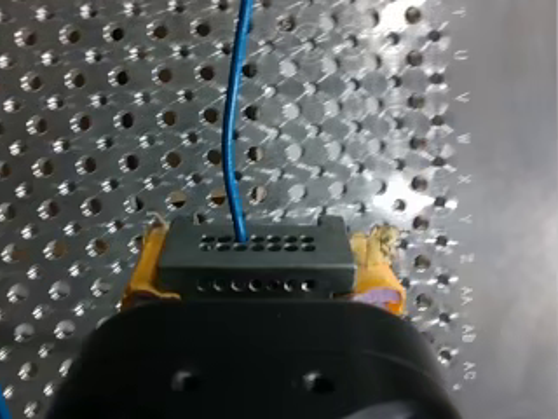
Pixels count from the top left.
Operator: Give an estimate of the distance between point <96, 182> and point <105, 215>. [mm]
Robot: 17 mm
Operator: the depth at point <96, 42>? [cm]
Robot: 26.0 cm
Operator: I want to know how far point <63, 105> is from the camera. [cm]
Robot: 26.2 cm
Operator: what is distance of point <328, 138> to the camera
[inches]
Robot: 10.8 in
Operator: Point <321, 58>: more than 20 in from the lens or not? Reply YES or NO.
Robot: NO
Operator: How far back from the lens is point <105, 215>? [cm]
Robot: 26.7 cm
